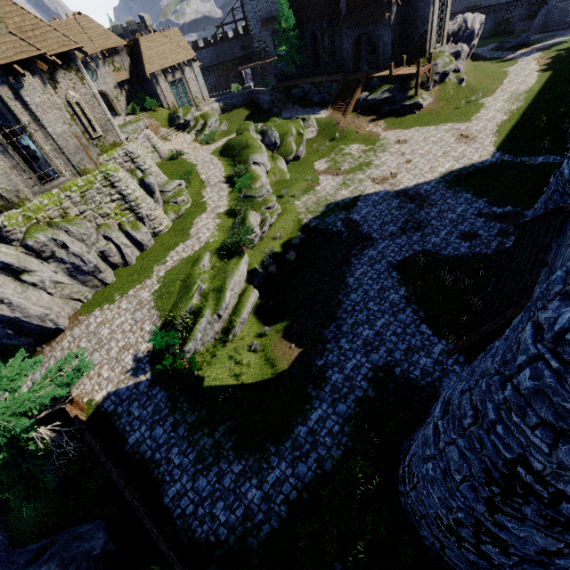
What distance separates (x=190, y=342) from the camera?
13359 mm

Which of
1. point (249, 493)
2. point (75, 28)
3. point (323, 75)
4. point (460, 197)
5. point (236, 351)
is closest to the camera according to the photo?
point (249, 493)

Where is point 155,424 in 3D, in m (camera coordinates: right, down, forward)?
(-5.62, 6.04, 12.36)

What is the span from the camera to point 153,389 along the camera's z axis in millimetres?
13062

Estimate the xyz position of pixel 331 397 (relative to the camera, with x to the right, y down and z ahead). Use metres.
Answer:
(2.03, 4.89, 12.38)

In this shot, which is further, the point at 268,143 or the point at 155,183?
the point at 268,143

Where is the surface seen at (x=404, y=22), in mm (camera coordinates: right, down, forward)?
(13542, -29651, 32219)

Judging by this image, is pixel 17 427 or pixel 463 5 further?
pixel 463 5

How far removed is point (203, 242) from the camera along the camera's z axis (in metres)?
19.2

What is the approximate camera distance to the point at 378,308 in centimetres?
1502

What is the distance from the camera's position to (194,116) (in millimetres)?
34438

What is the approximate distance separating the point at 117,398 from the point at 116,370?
1376 millimetres

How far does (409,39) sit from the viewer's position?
108 ft

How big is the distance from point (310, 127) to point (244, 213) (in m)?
18.3

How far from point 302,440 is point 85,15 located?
46.9 m

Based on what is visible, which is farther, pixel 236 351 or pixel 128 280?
pixel 128 280

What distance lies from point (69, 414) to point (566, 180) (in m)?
21.1

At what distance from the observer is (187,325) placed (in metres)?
14.2

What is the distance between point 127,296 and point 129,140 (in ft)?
58.7

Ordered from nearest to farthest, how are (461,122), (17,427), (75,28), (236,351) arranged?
(17,427)
(236,351)
(461,122)
(75,28)

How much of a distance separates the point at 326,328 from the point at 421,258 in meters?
7.33

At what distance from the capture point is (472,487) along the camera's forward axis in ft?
16.9

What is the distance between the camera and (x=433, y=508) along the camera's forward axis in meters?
6.89
